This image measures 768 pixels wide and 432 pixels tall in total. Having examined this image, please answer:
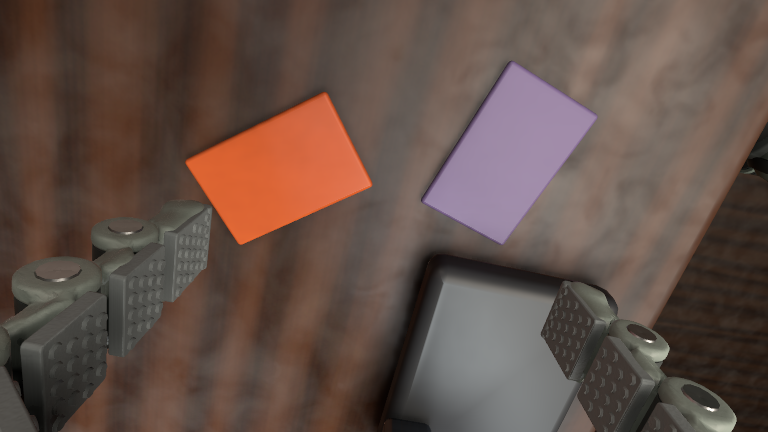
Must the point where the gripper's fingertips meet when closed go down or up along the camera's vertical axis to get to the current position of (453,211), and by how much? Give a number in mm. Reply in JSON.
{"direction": "up", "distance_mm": 22}

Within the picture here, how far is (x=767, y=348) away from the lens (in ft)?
4.264

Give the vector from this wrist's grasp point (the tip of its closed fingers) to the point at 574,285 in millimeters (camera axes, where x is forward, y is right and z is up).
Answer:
(-4, 61, -4)

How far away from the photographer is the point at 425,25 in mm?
250

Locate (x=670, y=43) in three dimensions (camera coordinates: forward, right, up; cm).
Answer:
(25.3, 16.3, 9.8)

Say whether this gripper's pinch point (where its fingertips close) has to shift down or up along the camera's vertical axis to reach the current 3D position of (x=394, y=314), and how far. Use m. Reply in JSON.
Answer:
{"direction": "down", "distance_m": 0.053}

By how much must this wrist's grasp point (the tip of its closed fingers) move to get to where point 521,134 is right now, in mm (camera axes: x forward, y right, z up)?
(120, 83, 68)

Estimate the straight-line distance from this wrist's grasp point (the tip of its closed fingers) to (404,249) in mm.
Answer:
156

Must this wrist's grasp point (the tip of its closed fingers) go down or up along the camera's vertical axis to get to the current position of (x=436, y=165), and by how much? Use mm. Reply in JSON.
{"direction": "up", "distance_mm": 51}

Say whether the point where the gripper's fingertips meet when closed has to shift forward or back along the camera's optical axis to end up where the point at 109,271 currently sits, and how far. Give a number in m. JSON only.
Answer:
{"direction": "back", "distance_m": 0.051}

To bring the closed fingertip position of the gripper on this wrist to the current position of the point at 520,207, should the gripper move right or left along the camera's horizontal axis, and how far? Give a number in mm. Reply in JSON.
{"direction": "right", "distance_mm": 87}

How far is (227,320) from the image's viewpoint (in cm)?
32.5

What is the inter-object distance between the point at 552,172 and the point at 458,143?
0.205ft

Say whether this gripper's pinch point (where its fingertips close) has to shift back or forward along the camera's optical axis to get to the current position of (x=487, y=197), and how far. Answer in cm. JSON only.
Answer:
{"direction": "forward", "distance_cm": 13.5}

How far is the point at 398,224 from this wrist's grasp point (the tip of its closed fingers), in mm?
149

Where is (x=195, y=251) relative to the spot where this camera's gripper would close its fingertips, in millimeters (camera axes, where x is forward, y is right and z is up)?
(-16, -57, 8)

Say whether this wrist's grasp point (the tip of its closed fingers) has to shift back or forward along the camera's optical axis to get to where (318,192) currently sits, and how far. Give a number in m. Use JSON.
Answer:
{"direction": "forward", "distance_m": 0.134}

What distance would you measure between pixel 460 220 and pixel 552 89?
0.314 feet

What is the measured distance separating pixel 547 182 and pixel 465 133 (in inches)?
2.44

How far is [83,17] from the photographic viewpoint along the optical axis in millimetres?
248
